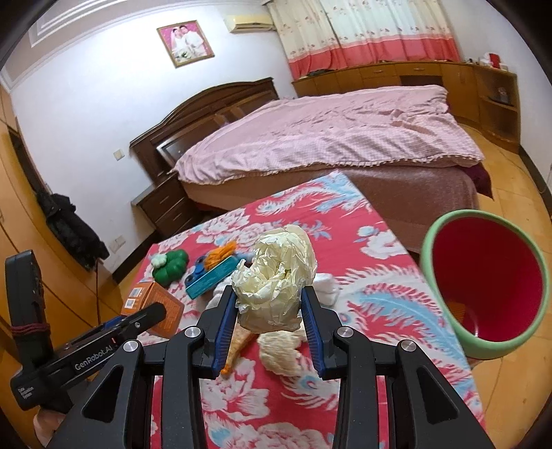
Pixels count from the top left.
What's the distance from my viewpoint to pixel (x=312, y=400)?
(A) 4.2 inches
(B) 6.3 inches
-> B
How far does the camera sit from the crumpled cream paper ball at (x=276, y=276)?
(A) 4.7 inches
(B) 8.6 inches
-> A
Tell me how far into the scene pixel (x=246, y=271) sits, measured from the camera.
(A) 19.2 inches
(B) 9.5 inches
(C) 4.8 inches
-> C
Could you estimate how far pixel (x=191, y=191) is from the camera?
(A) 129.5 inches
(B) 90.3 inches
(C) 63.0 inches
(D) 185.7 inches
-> C
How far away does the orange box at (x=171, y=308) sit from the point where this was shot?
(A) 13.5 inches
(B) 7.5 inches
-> B
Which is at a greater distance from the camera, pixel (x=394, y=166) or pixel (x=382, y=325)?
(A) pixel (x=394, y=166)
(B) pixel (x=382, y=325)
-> A
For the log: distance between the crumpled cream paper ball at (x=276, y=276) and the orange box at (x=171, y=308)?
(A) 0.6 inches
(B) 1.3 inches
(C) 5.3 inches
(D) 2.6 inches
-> C
